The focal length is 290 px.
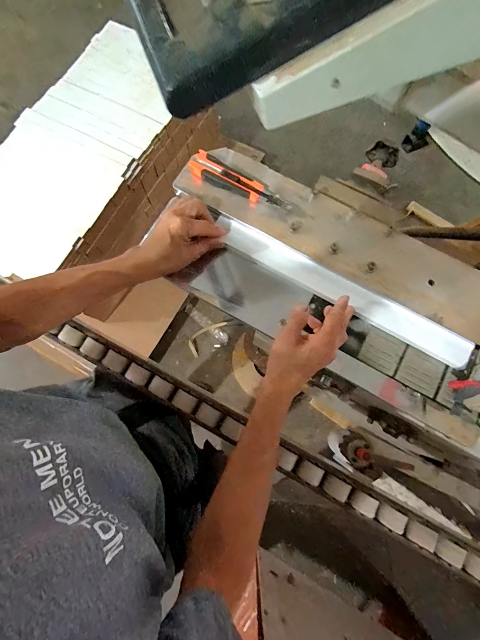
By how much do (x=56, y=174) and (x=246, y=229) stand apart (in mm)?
905

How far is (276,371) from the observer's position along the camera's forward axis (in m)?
0.365

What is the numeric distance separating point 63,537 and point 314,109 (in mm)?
360

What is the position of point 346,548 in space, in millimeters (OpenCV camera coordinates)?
(426, 911, 1170)

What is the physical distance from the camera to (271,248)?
0.467 m

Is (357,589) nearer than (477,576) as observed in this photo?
No

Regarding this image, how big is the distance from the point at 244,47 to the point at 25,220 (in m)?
1.189

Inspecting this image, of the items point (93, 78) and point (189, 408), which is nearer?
point (189, 408)

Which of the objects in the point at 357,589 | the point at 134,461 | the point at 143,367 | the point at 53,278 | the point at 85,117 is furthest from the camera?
the point at 357,589

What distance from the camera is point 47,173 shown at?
1.001 m

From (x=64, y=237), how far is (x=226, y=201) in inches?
35.39

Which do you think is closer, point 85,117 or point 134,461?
point 134,461

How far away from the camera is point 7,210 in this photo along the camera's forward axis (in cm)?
103.2

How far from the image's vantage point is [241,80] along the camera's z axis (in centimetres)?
20.6

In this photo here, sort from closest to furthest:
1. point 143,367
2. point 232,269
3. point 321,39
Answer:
1. point 321,39
2. point 143,367
3. point 232,269

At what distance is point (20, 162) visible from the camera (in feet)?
3.190

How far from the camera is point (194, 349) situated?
138.8 cm

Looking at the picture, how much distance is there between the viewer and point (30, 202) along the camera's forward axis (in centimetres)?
104.1

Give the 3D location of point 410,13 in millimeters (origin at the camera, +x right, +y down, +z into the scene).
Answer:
(113, -203, 194)

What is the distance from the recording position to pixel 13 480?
7.87 inches

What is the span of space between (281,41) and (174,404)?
414mm

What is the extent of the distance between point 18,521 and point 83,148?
110.2 centimetres

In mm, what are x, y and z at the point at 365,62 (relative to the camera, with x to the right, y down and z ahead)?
(90, -185, 211)
